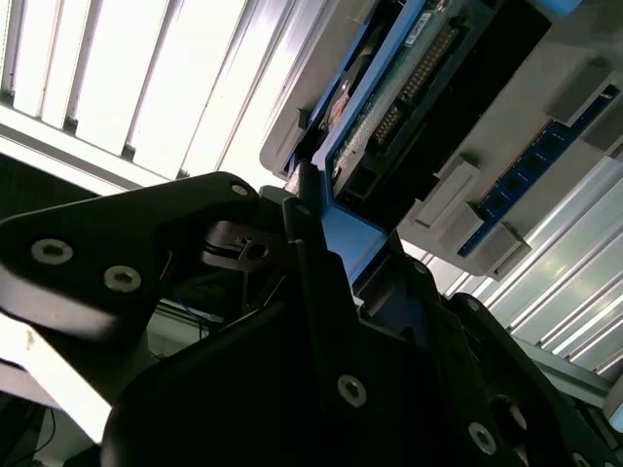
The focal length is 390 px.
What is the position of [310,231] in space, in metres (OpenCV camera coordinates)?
(0.000, 0.000, 0.104)

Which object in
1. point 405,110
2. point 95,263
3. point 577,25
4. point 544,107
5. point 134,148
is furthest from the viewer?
point 134,148

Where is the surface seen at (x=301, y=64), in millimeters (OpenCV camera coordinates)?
(-6, -104, 239)

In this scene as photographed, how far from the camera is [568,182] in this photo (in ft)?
0.893

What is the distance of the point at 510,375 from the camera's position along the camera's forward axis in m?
0.098

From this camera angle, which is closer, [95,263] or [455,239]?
[95,263]

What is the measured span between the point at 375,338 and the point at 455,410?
0.075ft

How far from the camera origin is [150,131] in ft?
0.856

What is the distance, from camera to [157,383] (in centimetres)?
5.8

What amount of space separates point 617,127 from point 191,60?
0.877ft

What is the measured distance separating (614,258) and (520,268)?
0.077 metres

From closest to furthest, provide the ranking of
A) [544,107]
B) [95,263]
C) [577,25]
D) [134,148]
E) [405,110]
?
[95,263]
[405,110]
[577,25]
[544,107]
[134,148]

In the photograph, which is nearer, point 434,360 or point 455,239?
point 434,360

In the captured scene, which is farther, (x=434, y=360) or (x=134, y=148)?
(x=134, y=148)

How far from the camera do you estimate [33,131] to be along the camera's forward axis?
0.853 feet

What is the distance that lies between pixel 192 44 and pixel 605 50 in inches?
9.80

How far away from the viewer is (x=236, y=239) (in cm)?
10.7

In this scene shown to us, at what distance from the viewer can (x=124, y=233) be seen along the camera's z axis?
0.077m

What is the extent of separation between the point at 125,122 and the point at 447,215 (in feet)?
0.760

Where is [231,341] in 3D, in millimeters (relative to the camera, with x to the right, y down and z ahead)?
(-14, 20, 70)

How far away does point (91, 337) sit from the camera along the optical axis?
6.5 cm

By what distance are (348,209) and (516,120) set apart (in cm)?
18.8

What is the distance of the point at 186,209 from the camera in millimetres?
93
